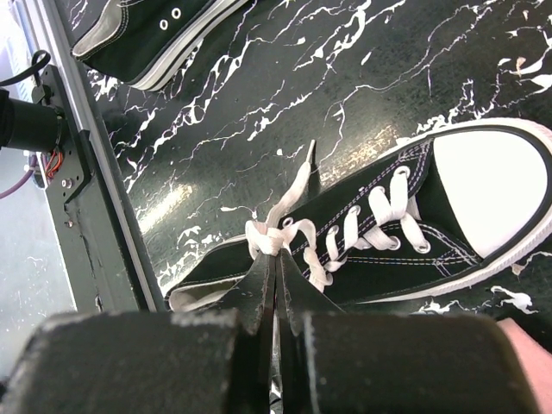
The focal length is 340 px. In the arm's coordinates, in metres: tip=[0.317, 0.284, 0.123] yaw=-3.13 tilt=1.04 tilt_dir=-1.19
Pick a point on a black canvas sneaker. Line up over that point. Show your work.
Black canvas sneaker: pixel (453, 204)
Spot straight below the gripper: (321, 249)
Gap right in the picture ≈ 0.067 m
Gap up in the picture ≈ 0.023 m
Picture right, in the arm's axes = (cos(yaw), sin(yaw)) = (cos(-3.13), sin(-3.13)) = (-1.000, -0.012)
Picture up, in the arm's axes = (-sin(yaw), cos(yaw)) = (0.012, -1.000)
Move = gap right × picture right + gap up × picture up = 0.067 × (-1.000, -0.012) + 0.023 × (0.012, -1.000) = (-0.067, -0.024) m
Target = tip + move = (0.317, 0.284) + (-0.067, -0.024) = (0.250, 0.260) m
Distance to move = √((-0.067)² + (-0.024)²) = 0.071 m
Already lined up (within 0.02 m)? 0.071 ≥ 0.02, so no
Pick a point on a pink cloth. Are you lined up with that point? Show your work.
Pink cloth: pixel (536, 360)
Spot straight below the gripper: (321, 249)
Gap right in the picture ≈ 0.100 m
Gap up in the picture ≈ -0.055 m
Picture right, in the arm's axes = (cos(yaw), sin(yaw)) = (cos(-3.13), sin(-3.13)) = (-1.000, -0.012)
Picture up, in the arm's axes = (-sin(yaw), cos(yaw)) = (0.012, -1.000)
Move = gap right × picture right + gap up × picture up = 0.100 × (-1.000, -0.012) + (-0.055) × (0.012, -1.000) = (-0.101, 0.054) m
Target = tip + move = (0.317, 0.284) + (-0.101, 0.054) = (0.216, 0.338) m
Distance to move = √((-0.101)² + 0.054²) = 0.115 m
Lined up (within 0.02 m)? 0.115 ≥ 0.02, so no
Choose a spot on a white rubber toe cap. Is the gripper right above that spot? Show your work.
White rubber toe cap: pixel (492, 170)
Spot straight below the gripper: (321, 249)
Gap right in the picture ≈ 0.085 m
Gap up in the picture ≈ 0.040 m
Picture right, in the arm's axes = (cos(yaw), sin(yaw)) = (cos(-3.13), sin(-3.13)) = (-1.000, -0.012)
Picture up, in the arm's axes = (-sin(yaw), cos(yaw)) = (0.012, -1.000)
Move = gap right × picture right + gap up × picture up = 0.085 × (-1.000, -0.012) + 0.040 × (0.012, -1.000) = (-0.085, -0.041) m
Target = tip + move = (0.317, 0.284) + (-0.085, -0.041) = (0.232, 0.243) m
Distance to move = √((-0.085)² + (-0.041)²) = 0.094 m
Lined up (within 0.02 m)? 0.094 ≥ 0.02, so no
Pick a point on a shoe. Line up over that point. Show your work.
Shoe: pixel (166, 29)
Spot straight below the gripper: (321, 249)
Gap right in the picture ≈ -0.160 m
Gap up in the picture ≈ 0.195 m
Picture right, in the arm's axes = (cos(yaw), sin(yaw)) = (cos(-3.13), sin(-3.13)) = (-1.000, -0.012)
Picture up, in the arm's axes = (-sin(yaw), cos(yaw)) = (0.012, -1.000)
Move = gap right × picture right + gap up × picture up = -0.160 × (-1.000, -0.012) + 0.195 × (0.012, -1.000) = (0.162, -0.193) m
Target = tip + move = (0.317, 0.284) + (0.162, -0.193) = (0.479, 0.091) m
Distance to move = √(0.162² + (-0.193)²) = 0.252 m
Already lined up (within 0.02 m)? 0.252 ≥ 0.02, so no
